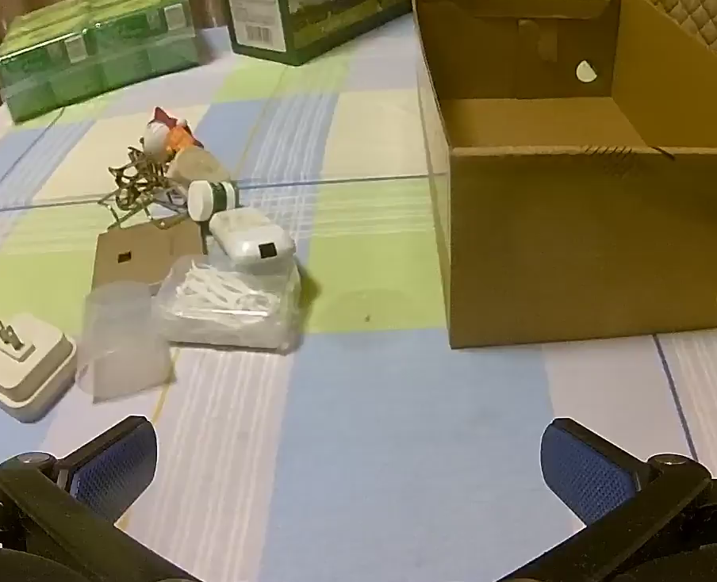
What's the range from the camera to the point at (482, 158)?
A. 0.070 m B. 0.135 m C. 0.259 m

C. 0.259 m

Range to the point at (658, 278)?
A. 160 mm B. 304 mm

B. 304 mm

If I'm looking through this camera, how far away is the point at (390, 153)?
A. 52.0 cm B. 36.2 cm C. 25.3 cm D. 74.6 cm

A. 52.0 cm

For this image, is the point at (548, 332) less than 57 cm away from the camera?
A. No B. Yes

B. Yes

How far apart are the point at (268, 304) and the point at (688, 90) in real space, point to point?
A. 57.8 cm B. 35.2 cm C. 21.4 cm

B. 35.2 cm

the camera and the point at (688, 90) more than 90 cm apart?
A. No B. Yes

A. No

